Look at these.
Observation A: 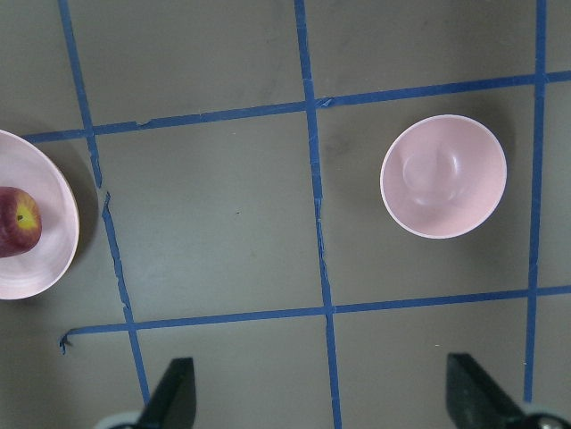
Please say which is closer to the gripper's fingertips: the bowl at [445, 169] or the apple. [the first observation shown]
the bowl
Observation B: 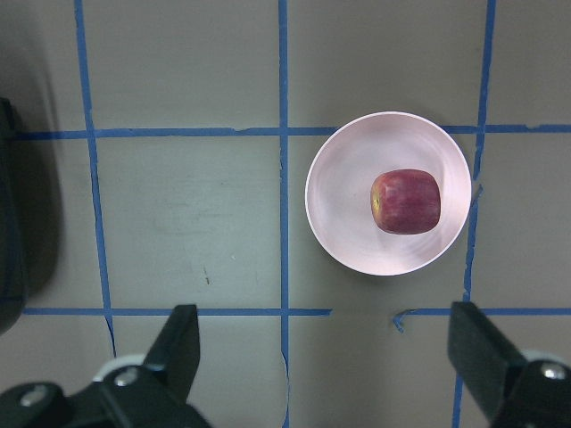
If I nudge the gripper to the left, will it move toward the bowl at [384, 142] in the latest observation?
no
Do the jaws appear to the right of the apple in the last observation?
no
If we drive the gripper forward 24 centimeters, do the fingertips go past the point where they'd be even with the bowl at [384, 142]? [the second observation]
no
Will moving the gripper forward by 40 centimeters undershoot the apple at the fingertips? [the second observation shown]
no
